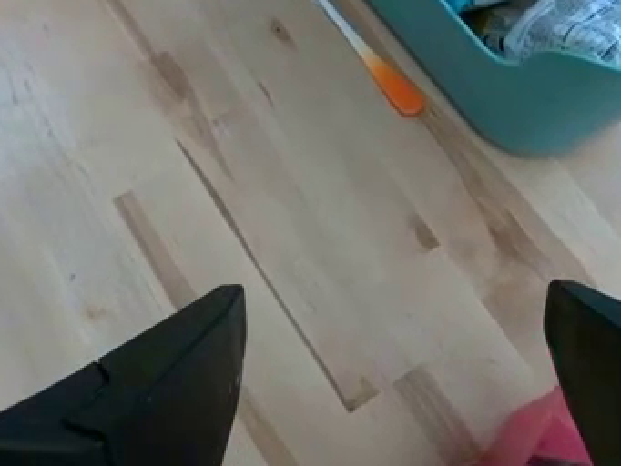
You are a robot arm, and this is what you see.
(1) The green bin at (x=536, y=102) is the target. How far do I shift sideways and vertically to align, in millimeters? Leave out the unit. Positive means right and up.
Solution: 71, 9
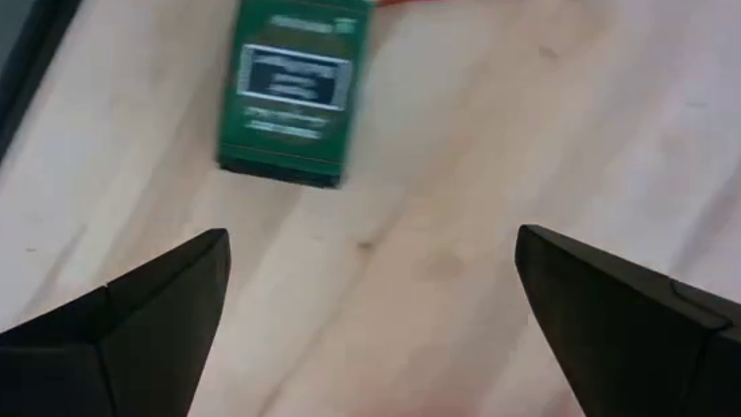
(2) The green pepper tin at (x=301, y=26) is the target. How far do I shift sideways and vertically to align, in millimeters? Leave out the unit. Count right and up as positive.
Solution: -28, 50
